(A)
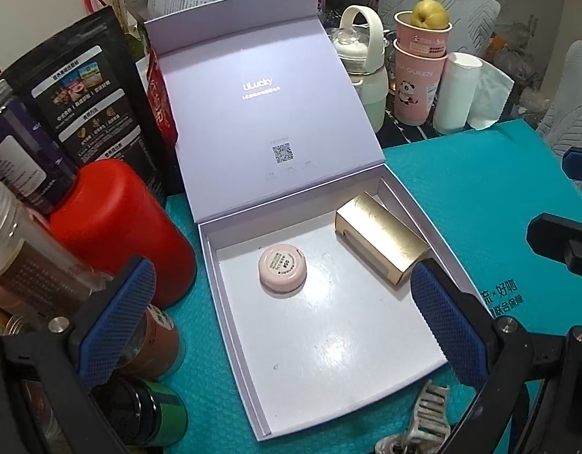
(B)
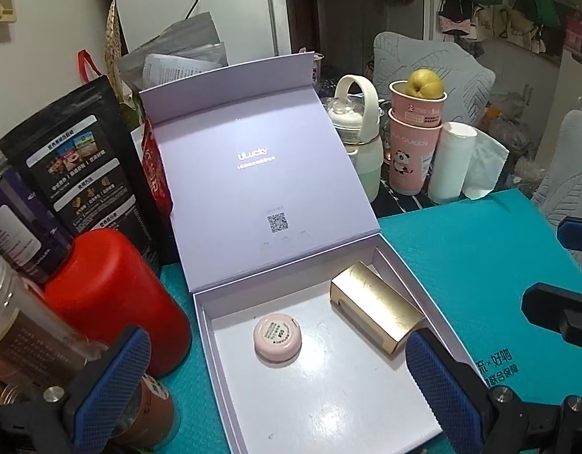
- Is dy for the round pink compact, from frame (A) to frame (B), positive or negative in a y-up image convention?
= negative
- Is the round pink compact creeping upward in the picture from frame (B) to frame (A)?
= yes
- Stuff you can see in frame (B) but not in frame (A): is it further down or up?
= up
